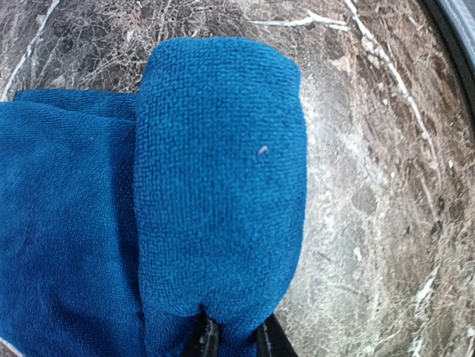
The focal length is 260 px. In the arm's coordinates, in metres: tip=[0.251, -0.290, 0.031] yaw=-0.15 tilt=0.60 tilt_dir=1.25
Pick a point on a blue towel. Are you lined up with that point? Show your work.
Blue towel: pixel (152, 204)
Where the gripper would land if it went straight down: (232, 300)
Gap right in the image: about -0.027 m
Gap up in the image: about 0.042 m
Image right, in the arm's axes = (cos(yaw), sin(yaw)) = (cos(-0.15), sin(-0.15)) = (0.989, -0.149)
Image up, in the arm's axes = (-sin(yaw), cos(yaw)) = (0.149, 0.989)
Move = gap right * image right + gap up * image up = -0.027 * (0.989, -0.149) + 0.042 * (0.149, 0.989) = (-0.020, 0.046) m
New position = tip + move = (0.251, -0.290) + (-0.020, 0.046) = (0.231, -0.244) m
Length of the move = sqrt((-0.020)^2 + 0.046^2) = 0.050 m
Lined up (within 0.02 m)? 0.050 >= 0.02, so no
